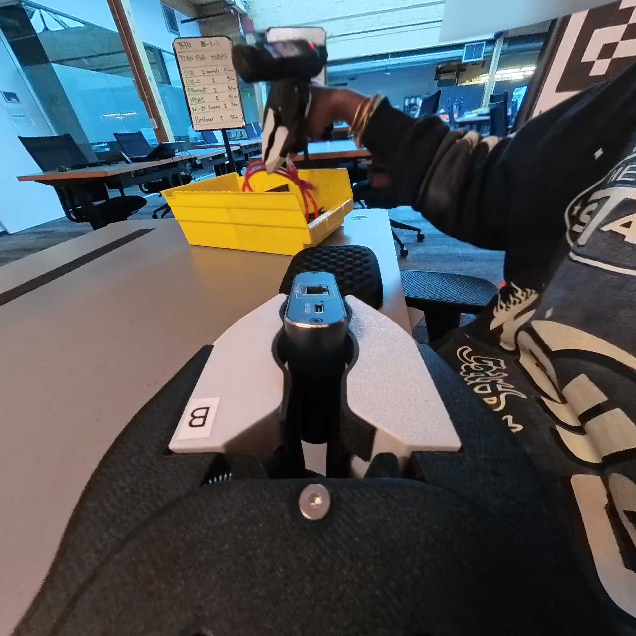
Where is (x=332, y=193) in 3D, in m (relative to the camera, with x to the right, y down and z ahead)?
(0.030, -0.259, 0.554)

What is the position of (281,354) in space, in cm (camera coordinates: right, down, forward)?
(-1.4, 1.4, 9.8)

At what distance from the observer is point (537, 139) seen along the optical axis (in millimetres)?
274

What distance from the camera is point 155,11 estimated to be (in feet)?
15.364

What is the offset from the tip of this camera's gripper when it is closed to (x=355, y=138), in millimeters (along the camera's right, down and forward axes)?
(59, -269, 271)

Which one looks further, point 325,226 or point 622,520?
point 325,226

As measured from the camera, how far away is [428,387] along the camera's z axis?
0.077 metres

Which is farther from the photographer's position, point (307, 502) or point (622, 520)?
point (622, 520)

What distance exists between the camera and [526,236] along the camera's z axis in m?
0.264

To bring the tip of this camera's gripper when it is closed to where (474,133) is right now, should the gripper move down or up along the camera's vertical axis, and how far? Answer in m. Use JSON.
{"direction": "up", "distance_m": 0.238}

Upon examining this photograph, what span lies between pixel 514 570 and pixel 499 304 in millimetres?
275

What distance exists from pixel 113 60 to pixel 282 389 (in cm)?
675.6

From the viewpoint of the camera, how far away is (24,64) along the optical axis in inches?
145.97

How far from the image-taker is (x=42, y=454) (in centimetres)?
18.8

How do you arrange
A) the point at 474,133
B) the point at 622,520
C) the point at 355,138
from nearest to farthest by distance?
the point at 622,520, the point at 474,133, the point at 355,138

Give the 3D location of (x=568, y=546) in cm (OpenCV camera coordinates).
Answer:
(4.4, 4.0, 4.7)

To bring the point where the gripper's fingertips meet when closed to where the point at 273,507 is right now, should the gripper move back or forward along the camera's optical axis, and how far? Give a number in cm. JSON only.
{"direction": "back", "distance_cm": 9.5}

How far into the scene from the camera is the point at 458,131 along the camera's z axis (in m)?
0.361

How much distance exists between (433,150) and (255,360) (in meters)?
0.412

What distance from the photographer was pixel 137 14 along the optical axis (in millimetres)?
4365

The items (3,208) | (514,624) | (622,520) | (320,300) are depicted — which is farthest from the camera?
(3,208)

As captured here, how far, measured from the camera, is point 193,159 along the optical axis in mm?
2875

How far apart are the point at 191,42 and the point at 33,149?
2.028 m

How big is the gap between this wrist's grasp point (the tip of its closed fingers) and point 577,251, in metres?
0.184

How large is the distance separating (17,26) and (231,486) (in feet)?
21.155

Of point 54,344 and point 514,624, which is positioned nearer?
point 514,624

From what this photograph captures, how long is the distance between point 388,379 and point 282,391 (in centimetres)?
3.1
